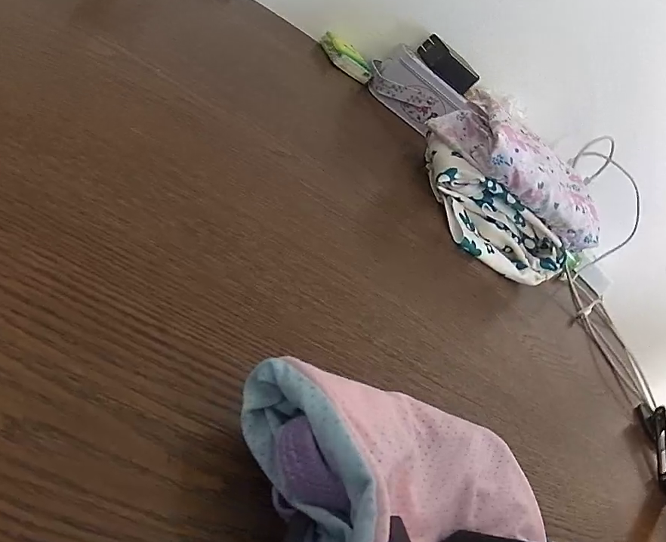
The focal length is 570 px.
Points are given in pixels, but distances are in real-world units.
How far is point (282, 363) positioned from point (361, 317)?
0.420 feet

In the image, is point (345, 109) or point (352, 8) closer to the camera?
point (345, 109)

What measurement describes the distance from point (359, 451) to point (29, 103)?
0.207 m

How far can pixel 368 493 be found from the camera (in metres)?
0.124

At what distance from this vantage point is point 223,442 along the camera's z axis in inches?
6.69

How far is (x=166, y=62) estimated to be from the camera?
1.094ft

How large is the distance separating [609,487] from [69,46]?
0.461 m

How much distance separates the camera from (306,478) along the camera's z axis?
0.136m

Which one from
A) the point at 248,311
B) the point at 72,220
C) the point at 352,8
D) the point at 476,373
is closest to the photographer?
the point at 72,220

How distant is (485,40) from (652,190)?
0.342m

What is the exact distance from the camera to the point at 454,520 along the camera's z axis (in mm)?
168

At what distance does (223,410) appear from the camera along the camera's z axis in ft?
0.589

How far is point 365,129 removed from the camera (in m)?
0.492

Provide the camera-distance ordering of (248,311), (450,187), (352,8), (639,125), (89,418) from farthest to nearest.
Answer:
(639,125) → (352,8) → (450,187) → (248,311) → (89,418)

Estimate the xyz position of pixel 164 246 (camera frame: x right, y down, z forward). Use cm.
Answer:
(-6.6, -1.1, 21.5)

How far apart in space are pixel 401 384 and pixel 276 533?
11.6cm

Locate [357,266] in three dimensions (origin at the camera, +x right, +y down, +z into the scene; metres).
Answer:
(0.013, -0.003, 0.308)

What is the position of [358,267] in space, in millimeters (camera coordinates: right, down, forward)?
(14, -2, 308)

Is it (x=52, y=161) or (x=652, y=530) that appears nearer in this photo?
(x=52, y=161)

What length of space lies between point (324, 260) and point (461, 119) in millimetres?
304

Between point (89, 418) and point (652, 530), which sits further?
point (652, 530)

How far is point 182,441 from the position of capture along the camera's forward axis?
0.160m

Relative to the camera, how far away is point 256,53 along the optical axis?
45.5 centimetres
